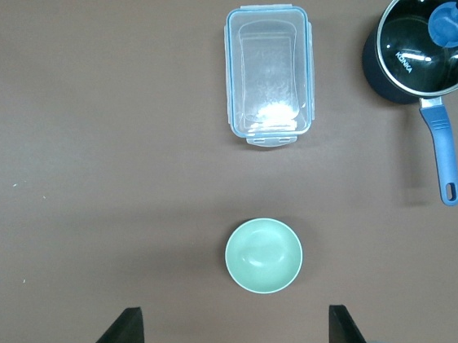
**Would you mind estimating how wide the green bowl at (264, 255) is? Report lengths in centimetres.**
Roughly 13.7 cm

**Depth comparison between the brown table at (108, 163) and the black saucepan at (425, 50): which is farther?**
The brown table

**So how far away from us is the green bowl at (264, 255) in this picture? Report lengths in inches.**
Roughly 23.0 in

